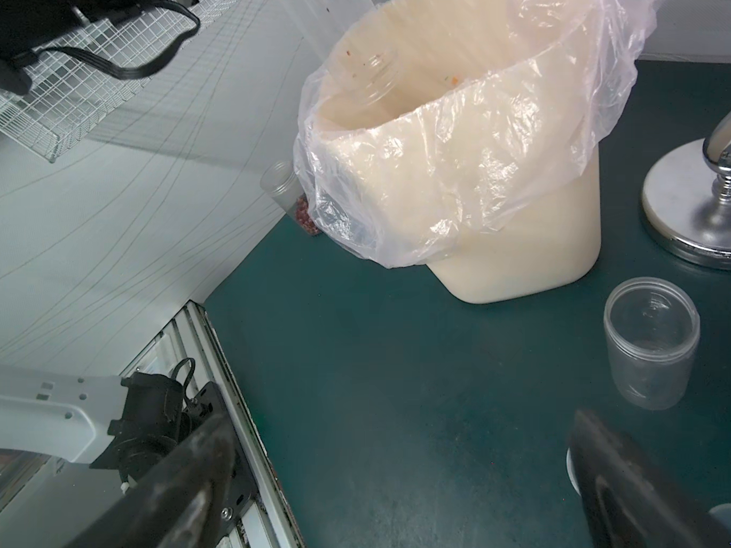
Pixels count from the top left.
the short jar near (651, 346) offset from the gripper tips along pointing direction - 124 mm
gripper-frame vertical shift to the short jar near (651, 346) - 87 mm down
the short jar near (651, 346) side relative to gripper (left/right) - right
